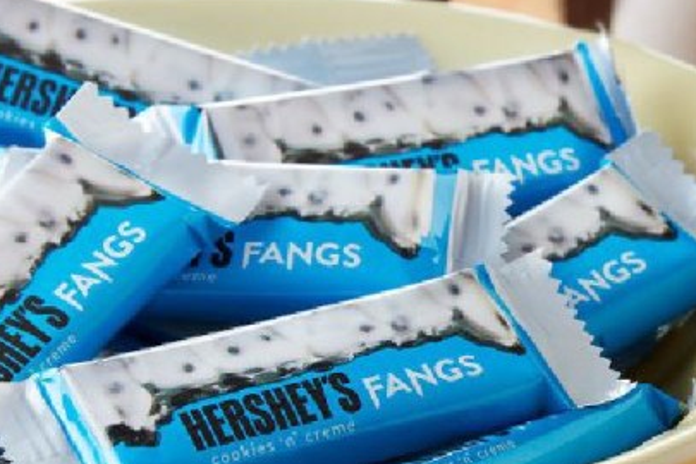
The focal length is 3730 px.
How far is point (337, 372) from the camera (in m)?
0.52
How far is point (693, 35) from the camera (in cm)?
70.0
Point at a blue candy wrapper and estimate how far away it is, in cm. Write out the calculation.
Pixel: (299, 397)
Opposite edges: (6, 454), (583, 335)
Size in pixels = √((583 − 6)² + (454 − 335)²) = 589 px
Real size ≈ 8.1 cm
Distance = focal length × real size / size in pixels = 3730 × 8.1 / 589 = 51.3 cm
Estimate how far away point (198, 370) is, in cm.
51.4
